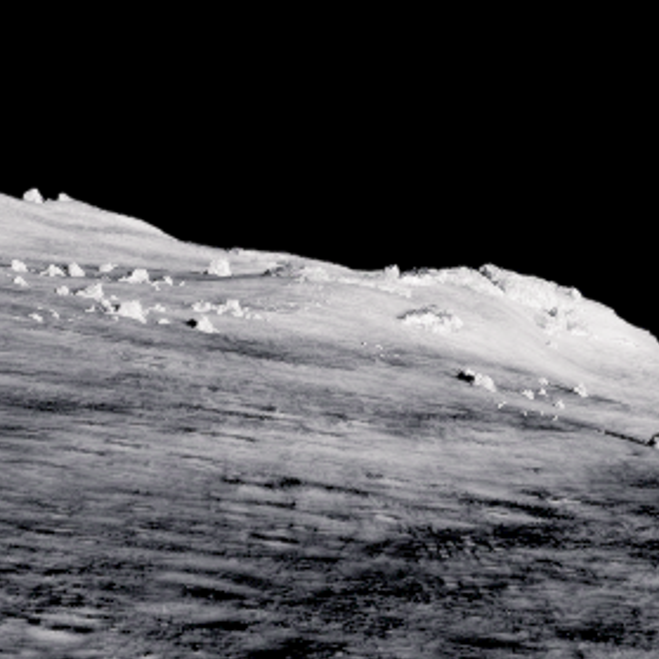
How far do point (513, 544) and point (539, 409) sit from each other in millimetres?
43938

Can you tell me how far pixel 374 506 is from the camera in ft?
61.5

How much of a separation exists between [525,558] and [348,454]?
10602 mm

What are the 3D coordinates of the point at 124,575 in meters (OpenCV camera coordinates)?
(-2.91, 3.64, 11.28)

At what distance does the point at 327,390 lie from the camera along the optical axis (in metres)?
41.8

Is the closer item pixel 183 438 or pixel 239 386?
pixel 183 438

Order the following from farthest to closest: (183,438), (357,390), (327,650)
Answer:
(357,390) → (183,438) → (327,650)

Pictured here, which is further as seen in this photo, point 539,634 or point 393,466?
point 393,466

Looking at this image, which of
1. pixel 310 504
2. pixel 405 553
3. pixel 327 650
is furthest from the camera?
pixel 310 504

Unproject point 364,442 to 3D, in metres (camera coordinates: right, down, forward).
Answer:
(1.45, 4.48, 28.95)

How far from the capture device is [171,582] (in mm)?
11286

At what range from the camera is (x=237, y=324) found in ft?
249

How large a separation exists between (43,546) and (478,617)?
6.81 meters

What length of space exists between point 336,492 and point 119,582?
940 centimetres

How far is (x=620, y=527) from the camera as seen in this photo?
2163cm

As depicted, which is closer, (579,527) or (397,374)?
(579,527)

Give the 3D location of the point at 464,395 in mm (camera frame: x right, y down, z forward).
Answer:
(10407, 5244, 56866)

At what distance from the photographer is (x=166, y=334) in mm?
57361

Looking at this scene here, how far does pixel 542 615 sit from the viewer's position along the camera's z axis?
1234cm

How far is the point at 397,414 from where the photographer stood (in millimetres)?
37616

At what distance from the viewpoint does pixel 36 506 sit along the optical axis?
14.3m

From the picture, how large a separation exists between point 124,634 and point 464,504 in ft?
44.6

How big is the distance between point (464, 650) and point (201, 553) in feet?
16.3
